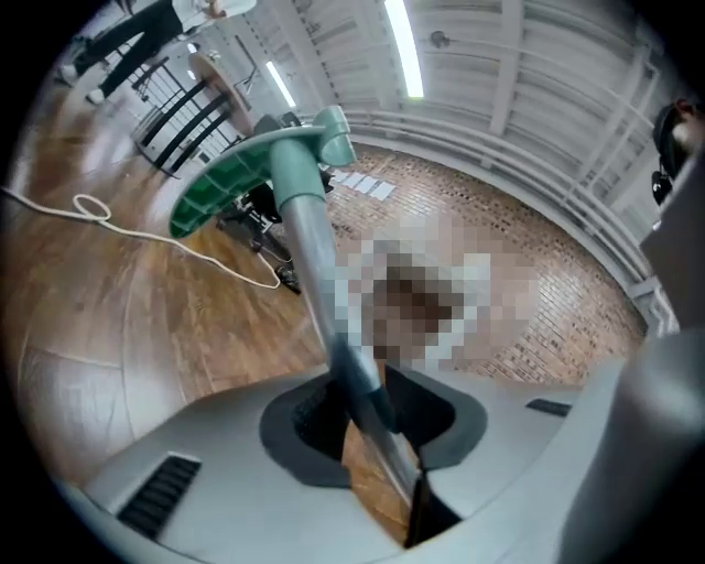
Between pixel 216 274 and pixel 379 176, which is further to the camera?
pixel 379 176

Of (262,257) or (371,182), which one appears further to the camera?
(371,182)

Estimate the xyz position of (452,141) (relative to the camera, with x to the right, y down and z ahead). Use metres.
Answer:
(1.148, -1.739, 1.587)

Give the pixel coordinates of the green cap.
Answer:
(253, 164)

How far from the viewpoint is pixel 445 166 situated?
1817mm

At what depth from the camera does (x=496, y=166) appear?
61.06 inches

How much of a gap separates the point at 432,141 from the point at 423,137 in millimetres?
134

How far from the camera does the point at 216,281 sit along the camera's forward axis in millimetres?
463

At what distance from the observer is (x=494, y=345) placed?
3.661 ft

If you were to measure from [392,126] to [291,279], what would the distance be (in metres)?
2.59

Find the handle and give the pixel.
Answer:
(308, 232)

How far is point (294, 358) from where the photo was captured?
1.566 ft

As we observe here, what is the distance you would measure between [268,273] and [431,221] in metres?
1.59

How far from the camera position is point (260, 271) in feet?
3.03

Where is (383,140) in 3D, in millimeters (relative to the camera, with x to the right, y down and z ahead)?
(376, -2343, 2322)

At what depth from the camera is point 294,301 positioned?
970 millimetres

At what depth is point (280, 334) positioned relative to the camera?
53.6 cm

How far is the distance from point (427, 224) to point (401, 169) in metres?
1.00

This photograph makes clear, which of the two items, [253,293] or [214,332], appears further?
[253,293]
